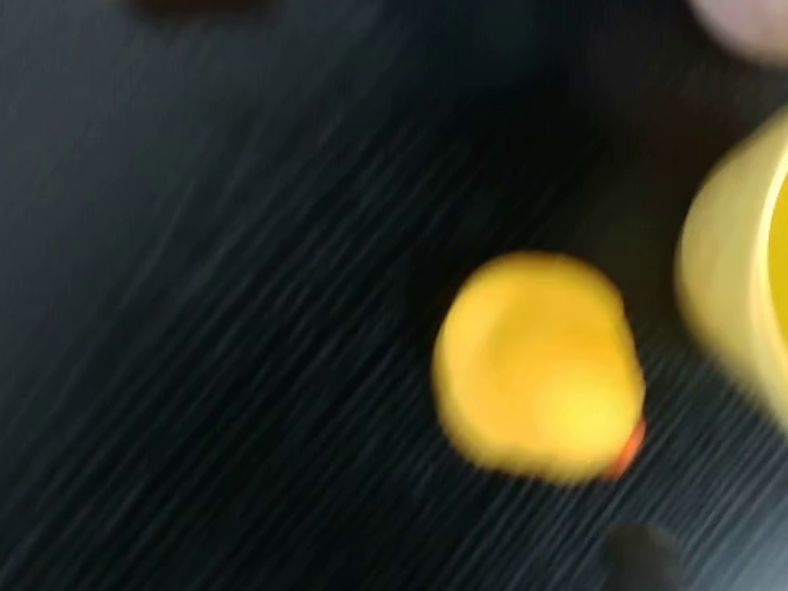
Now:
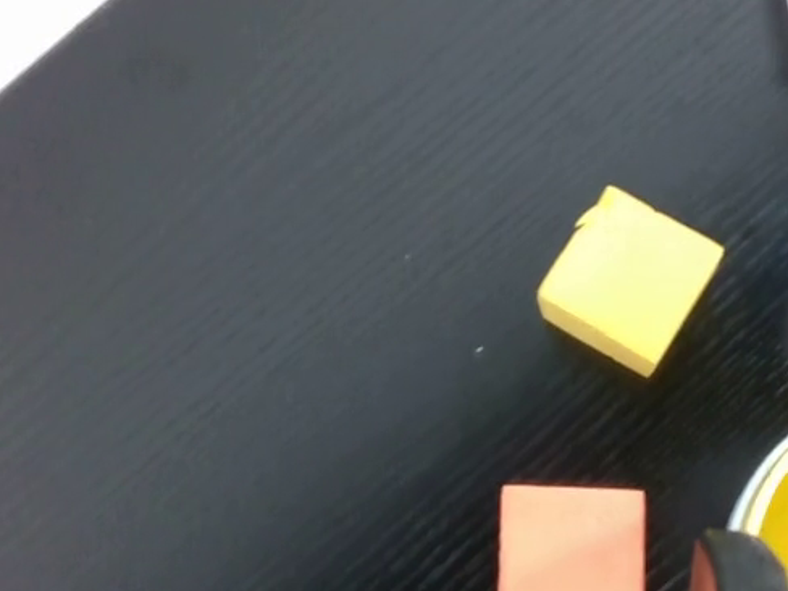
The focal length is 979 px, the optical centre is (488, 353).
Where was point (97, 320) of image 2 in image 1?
out of view
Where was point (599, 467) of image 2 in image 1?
out of view
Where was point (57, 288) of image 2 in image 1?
out of view
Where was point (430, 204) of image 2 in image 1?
out of view
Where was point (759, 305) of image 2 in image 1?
out of view
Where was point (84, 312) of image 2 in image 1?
out of view
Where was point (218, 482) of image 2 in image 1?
out of view
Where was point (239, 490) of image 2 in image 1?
out of view
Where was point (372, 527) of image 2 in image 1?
out of view
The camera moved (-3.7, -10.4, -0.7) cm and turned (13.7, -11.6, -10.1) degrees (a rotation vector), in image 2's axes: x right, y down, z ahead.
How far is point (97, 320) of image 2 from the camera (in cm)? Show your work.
Match in image 1: out of view, so can't triangulate
Estimated depth ≈ 33.3 cm
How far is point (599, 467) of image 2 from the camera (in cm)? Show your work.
Match in image 1: out of view, so can't triangulate
Estimated depth ≈ 30.2 cm
